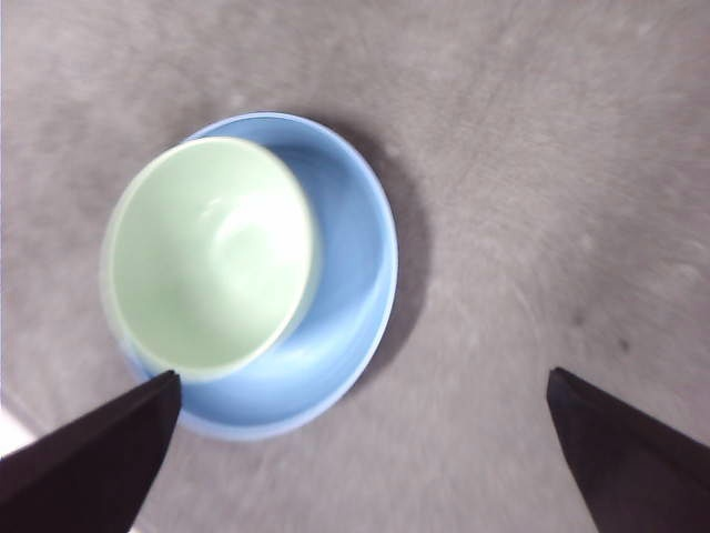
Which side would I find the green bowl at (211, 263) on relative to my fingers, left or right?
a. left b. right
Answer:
a
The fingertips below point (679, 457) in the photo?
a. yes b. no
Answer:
b
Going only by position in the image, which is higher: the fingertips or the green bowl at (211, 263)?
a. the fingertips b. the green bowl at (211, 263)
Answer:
b
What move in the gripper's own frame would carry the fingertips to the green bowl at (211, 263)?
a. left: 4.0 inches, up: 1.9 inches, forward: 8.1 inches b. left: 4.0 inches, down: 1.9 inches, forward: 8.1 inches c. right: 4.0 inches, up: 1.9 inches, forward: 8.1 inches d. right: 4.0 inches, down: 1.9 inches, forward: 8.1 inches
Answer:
b
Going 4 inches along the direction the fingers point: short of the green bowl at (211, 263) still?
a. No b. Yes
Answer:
b
